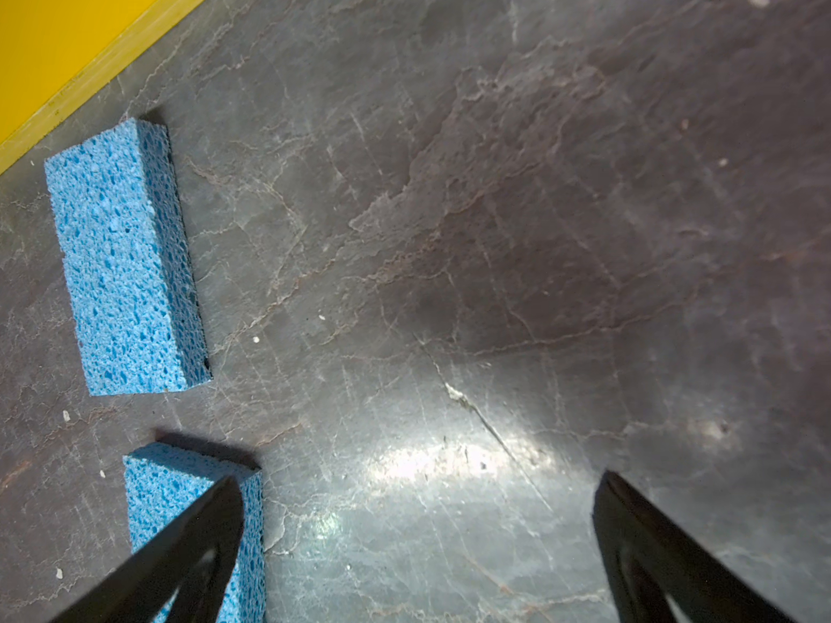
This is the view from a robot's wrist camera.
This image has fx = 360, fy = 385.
claw tip to the blue sponge at 110,176 distance (millimetres) = 192
